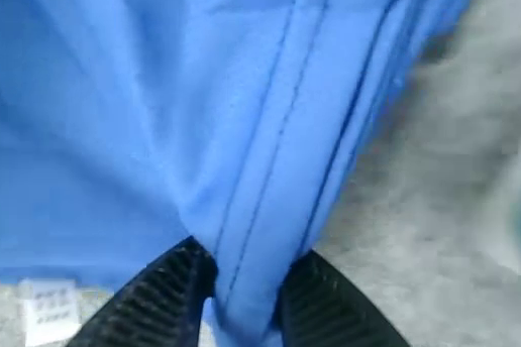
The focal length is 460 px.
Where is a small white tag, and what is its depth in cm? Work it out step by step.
Pixel: (49, 302)
Edge pixels: (23, 314), (77, 308)
Apparent size = sqrt((77 - 23)^2 + (314 - 308)^2) = 54 px
Real size: about 1.8 cm
Depth = focal length * real size / apparent size = 460 * 1.8 / 54 = 15.3 cm
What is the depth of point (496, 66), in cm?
11.4
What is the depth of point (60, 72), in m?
0.125
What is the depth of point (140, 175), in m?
0.133
